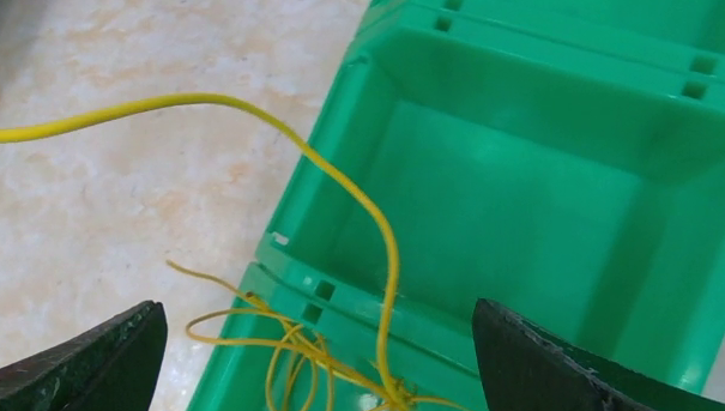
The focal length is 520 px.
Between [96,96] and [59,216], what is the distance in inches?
3.30

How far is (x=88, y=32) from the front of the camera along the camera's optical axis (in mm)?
356

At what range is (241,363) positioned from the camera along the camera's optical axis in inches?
9.31

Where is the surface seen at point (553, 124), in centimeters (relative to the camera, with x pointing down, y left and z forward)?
(-3.6, -8.4, 23.6)

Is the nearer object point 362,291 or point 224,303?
point 362,291

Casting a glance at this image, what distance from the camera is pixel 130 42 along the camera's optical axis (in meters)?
0.34

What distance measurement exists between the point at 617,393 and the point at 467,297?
173 millimetres

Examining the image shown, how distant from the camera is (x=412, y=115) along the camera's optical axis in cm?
28.1

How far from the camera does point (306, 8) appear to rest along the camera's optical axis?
31.7 centimetres

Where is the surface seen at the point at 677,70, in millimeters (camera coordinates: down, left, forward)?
(-45, -105, 182)

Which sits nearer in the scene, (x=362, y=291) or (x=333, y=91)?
(x=362, y=291)

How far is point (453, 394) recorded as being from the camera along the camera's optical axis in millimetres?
173

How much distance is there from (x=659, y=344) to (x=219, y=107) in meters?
0.26

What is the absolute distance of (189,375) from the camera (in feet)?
0.92

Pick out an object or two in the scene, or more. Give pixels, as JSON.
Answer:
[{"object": "cables", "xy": [327, 409]}]

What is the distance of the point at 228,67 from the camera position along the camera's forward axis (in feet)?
1.05

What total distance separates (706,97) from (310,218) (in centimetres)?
15.9

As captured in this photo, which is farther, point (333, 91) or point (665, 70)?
point (333, 91)
